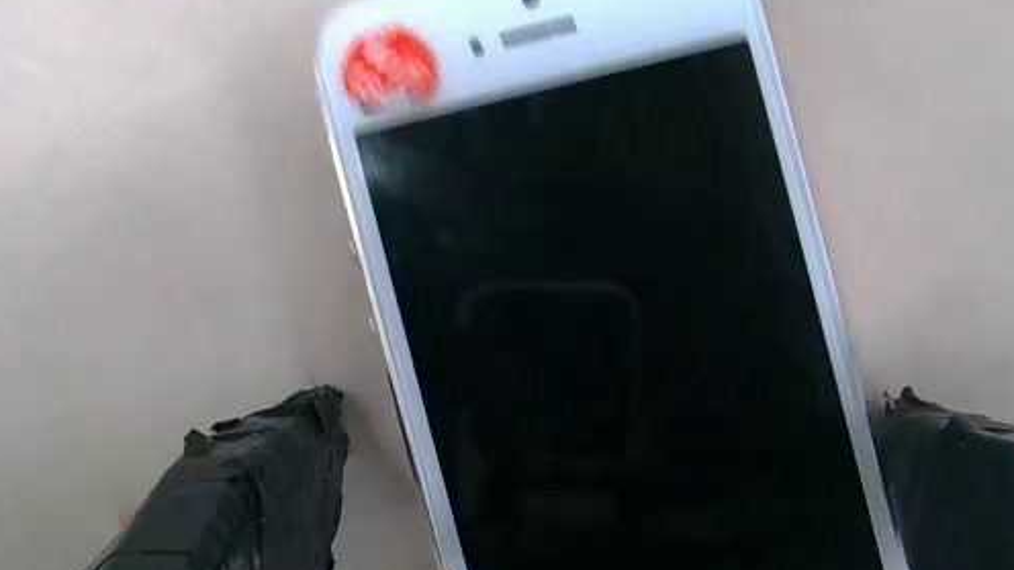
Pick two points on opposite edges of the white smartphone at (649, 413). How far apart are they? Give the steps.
Physical span ≈ 5.2 cm
Opposite edges: (418, 473), (852, 361)
Span in the image = √((852 - 418)² + (473 - 361)²) = 448 px
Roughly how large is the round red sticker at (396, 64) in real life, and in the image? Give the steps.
Physical span ≈ 1.1 cm
Opposite edges: (344, 73), (435, 59)
Span in the image = √((435 - 344)² + (73 - 59)²) = 92 px
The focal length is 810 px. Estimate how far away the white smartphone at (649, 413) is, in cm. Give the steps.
Depth = focal length · physical span / span in the image = 810 · 5.2 / 448 = 9.4 cm
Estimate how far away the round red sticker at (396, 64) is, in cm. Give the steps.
Depth = focal length · physical span / span in the image = 810 · 1.1 / 92 = 9.7 cm
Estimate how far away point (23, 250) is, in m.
0.098
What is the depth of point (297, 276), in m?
0.101
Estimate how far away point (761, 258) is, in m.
0.093
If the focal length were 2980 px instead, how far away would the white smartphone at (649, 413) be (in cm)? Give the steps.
Depth = focal length · physical span / span in the image = 2980 · 5.2 / 448 = 34.6 cm
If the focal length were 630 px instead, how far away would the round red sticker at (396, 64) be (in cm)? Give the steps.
Depth = focal length · physical span / span in the image = 630 · 1.1 / 92 = 7.5 cm
